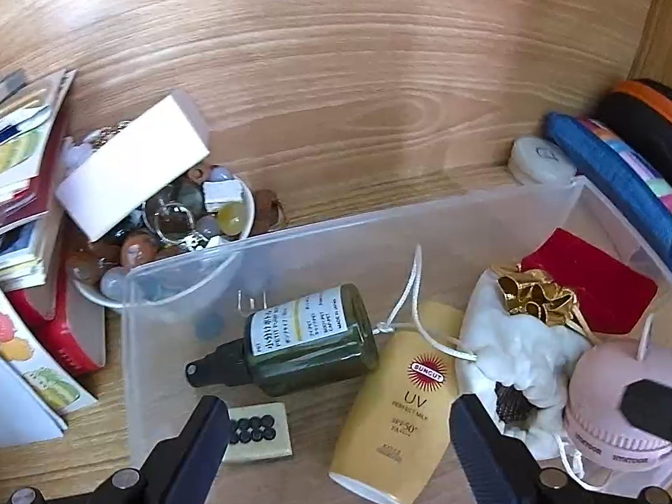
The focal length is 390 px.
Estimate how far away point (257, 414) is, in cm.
16.6
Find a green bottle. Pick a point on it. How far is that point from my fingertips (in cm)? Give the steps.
Where the fingertips would meet: pixel (340, 403), depth ≈ 13.1 cm
Green bottle: pixel (315, 340), depth ≈ 15.5 cm
Ahead = object depth - fingertip depth = 15.5 - 13.1 = 2.4 cm
Right of the fingertips ≈ -1.0 cm
Down from the fingertips ≈ -2.0 cm
Total distance = sqrt(ahead^2 + right^2 + down^2) = sqrt(2.4^2 + (-1.0)^2 + (-2.0)^2) = 3.3 cm
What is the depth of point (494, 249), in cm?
20.7
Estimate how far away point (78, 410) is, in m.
0.18
